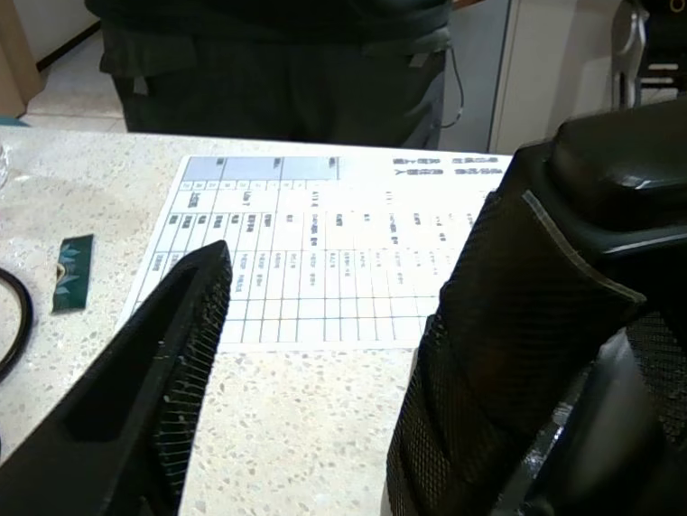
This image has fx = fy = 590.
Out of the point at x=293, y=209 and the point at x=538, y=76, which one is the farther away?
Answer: point at x=538, y=76
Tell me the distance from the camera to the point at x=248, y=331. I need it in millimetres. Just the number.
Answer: 308
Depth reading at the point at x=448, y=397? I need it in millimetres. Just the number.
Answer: 97
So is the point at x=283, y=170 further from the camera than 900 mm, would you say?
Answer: no
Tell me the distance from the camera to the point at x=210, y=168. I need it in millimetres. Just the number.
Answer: 439
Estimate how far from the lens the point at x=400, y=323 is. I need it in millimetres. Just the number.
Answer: 314
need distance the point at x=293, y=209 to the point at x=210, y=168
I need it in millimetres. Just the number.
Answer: 82
